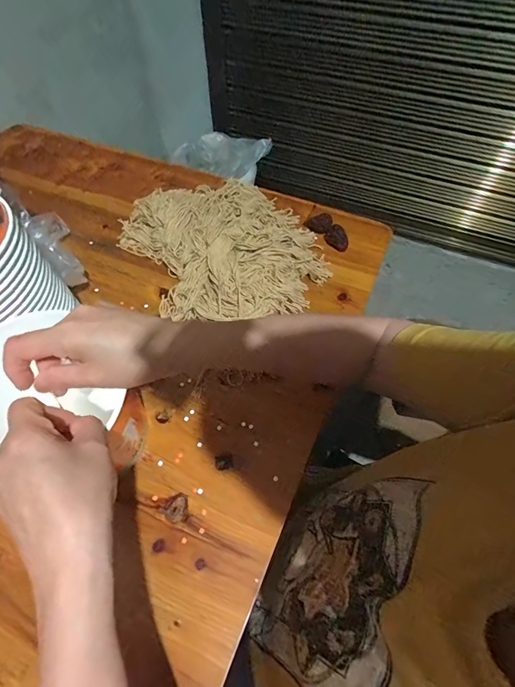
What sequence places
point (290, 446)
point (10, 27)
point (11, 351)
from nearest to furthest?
1. point (11, 351)
2. point (290, 446)
3. point (10, 27)

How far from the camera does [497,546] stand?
0.18 metres

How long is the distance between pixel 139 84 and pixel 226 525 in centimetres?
144.0

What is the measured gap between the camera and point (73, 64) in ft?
3.85

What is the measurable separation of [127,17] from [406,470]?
4.650ft

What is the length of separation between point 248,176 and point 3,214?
3.531 feet

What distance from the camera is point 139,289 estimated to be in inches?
20.36

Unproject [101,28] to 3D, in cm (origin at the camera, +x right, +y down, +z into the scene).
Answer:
(-48.7, -98.2, 106.5)

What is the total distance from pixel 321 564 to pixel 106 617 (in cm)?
19.1

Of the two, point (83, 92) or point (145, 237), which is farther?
point (83, 92)

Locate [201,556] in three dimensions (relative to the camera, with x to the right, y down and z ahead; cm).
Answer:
(-5.7, 21.5, 34.4)

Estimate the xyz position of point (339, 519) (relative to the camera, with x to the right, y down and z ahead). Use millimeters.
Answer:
(79, 171, 332)

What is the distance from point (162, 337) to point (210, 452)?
18.3cm

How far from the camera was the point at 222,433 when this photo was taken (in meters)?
0.41

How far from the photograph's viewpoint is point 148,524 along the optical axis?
35.8 cm

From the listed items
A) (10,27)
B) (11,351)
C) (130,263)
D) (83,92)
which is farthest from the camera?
(83,92)

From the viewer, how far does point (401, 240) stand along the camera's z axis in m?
1.46

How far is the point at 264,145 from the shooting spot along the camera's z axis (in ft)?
3.97

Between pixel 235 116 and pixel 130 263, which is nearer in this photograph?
pixel 130 263

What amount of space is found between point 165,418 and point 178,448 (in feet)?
0.13

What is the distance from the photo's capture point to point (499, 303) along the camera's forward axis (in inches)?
53.83

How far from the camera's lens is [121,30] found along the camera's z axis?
3.490ft

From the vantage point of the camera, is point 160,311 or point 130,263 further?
point 130,263
